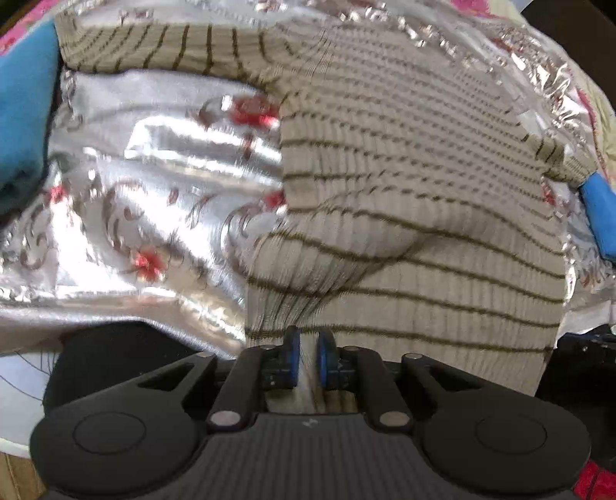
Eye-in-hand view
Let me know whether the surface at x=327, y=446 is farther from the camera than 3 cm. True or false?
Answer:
true
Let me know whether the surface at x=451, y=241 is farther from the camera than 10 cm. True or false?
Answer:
true
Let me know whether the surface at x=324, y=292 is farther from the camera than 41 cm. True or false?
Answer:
false
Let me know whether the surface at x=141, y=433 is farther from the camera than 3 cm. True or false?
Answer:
true
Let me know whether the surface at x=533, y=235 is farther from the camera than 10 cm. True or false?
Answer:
true
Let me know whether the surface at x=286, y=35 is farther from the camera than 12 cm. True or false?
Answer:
true
